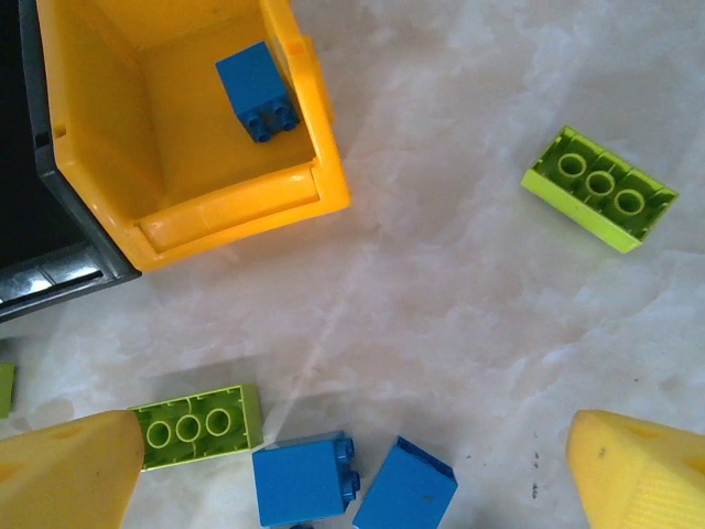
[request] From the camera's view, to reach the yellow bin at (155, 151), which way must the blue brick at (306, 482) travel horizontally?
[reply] Left
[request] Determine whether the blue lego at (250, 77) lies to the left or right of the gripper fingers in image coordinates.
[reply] Left
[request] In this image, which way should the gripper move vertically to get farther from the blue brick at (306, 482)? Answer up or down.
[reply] Up
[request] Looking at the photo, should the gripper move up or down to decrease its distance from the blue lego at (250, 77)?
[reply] Up
